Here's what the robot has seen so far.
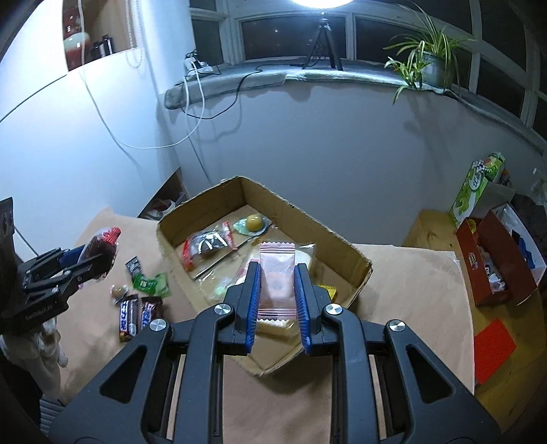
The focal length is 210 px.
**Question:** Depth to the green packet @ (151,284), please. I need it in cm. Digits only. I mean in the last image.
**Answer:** 26.9

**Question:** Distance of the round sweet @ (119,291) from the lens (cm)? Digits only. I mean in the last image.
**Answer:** 25.1

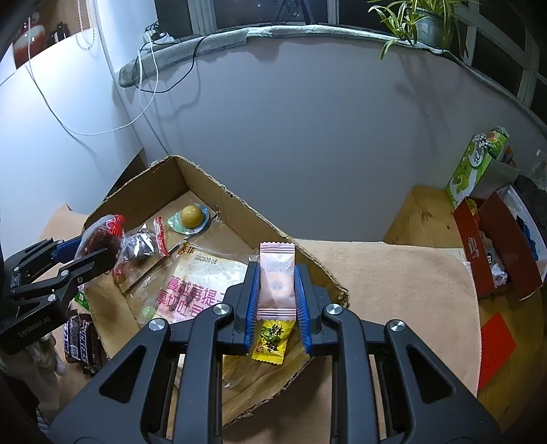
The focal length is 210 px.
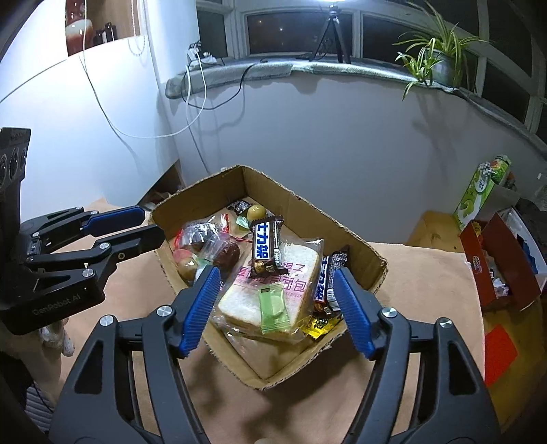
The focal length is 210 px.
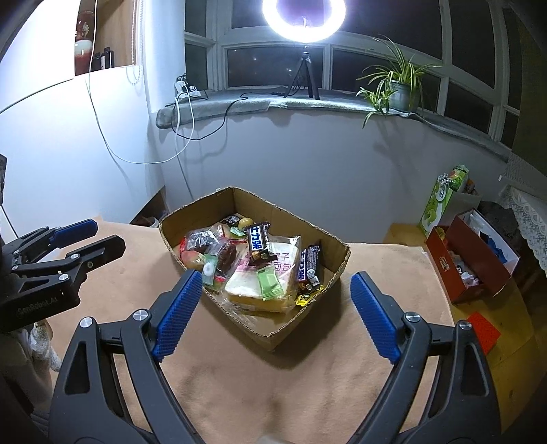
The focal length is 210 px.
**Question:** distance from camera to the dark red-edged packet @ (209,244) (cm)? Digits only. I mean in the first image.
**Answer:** 28.5

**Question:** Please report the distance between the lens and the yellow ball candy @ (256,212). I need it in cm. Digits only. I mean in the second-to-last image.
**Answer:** 29.5

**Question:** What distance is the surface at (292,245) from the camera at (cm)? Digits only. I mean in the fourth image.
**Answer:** 28.9

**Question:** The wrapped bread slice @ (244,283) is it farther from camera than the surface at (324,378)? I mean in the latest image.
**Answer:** Yes

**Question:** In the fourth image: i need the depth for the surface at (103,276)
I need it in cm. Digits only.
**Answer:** 27.9

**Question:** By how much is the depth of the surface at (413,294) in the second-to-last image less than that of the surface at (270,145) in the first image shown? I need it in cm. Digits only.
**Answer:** 43.8

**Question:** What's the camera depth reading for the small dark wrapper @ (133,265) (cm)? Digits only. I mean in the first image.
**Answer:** 29.1

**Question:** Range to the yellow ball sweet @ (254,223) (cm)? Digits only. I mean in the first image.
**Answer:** 32.1

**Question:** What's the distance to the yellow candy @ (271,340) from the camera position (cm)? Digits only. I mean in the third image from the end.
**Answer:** 14.8

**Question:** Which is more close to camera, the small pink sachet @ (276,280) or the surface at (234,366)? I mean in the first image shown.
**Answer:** small pink sachet @ (276,280)

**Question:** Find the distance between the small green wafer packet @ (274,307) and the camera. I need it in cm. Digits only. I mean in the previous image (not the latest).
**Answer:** 17.0

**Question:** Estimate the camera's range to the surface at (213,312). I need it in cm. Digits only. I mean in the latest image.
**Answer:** 25.7

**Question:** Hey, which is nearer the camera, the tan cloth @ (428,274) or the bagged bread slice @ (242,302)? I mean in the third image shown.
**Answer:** bagged bread slice

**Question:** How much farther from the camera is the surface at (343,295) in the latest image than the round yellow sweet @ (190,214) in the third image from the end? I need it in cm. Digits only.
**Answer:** 5.2

